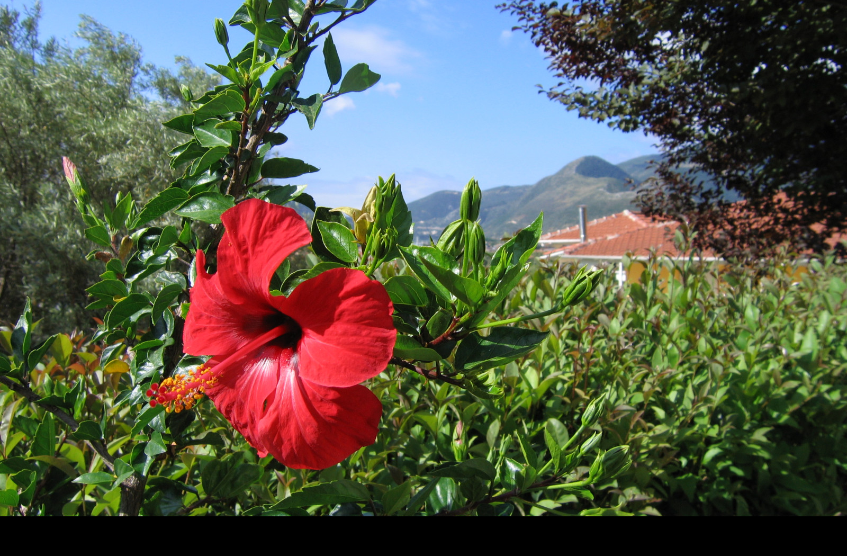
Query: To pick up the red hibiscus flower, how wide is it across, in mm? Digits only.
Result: 117
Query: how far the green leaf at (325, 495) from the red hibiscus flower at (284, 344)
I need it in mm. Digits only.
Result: 75
